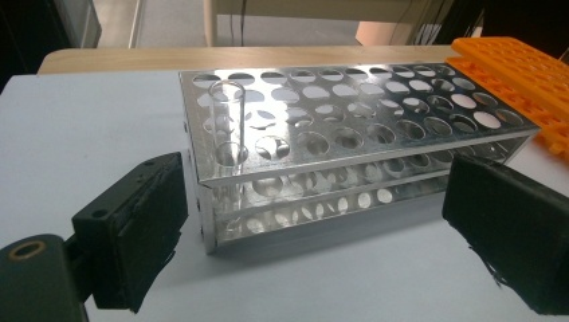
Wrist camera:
Prompt: Could you check which is nearer to the camera, the spot at pixel [116, 201] or the shiny silver metal rack at [349, 134]?
Response: the spot at pixel [116, 201]

Prompt: How far does the spot at pixel [337, 71] sit from the shiny silver metal rack at [349, 134]? I need it in meters.
Response: 0.078 metres

Prompt: depth from camera for the spot at pixel [337, 71]
I need it in meters.
Response: 0.231 metres

Prompt: What depth would a depth sensor at the camera report for the spot at pixel [475, 211]? I need it in meters.
Response: 0.084 metres

